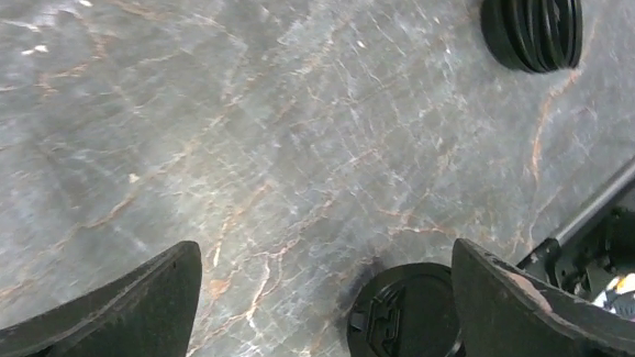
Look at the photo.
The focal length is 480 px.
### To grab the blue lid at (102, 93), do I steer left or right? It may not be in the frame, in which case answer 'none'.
none

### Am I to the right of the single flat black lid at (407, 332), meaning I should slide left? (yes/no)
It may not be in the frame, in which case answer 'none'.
No

